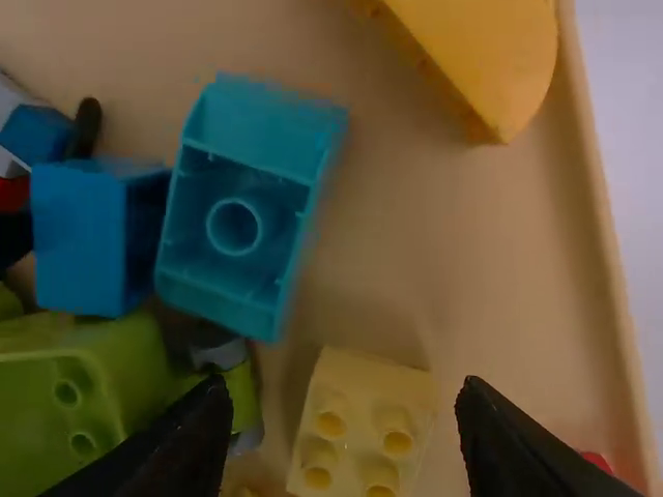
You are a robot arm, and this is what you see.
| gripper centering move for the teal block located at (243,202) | 2.2 cm left, 4.3 cm up. |
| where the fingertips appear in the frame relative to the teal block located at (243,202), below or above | Below. |
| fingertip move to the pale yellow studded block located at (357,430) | 0.4 cm right, 1.1 cm down, 0.0 cm forward. |
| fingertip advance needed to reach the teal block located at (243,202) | 1.5 cm. |
